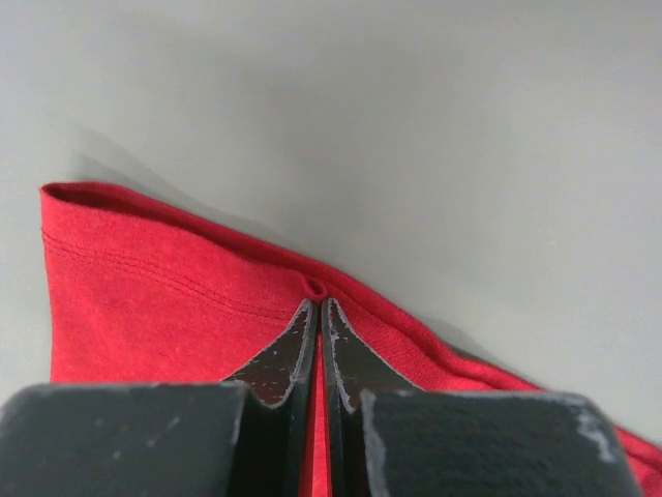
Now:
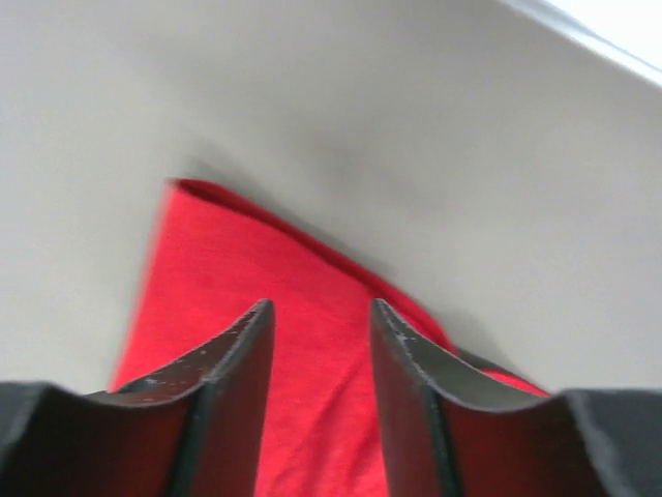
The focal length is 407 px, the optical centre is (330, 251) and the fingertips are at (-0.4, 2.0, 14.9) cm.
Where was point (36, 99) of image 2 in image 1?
out of view
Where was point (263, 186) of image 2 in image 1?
[169, 181]
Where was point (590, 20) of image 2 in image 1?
out of view
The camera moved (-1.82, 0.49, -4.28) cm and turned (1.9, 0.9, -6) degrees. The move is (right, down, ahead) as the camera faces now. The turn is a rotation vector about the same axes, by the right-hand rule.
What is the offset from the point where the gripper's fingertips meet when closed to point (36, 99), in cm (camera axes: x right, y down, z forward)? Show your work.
Same point in image 1: out of view, so can't triangulate
Depth by eye ≈ 22.3 cm
Right of the camera ≈ -16.4 cm
Down from the camera ≈ -8.5 cm
From the fingertips = (right, down, depth) − fingertips = (-16.4, -8.5, 22.3) − (-0.4, 2.0, 14.9) = (-16.0, -10.5, 7.4) cm
Between the fingers? no
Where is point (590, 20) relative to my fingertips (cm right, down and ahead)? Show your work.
Same point in image 1: out of view, so can't triangulate
Depth by eye ≈ 14.9 cm
Right of the camera ≈ 9.6 cm
Down from the camera ≈ -8.6 cm
From the fingertips = (right, down, depth) − fingertips = (9.6, -8.6, 14.9) − (-0.4, 2.0, 14.9) = (10.0, -10.6, 0.0) cm
Between the fingers? no
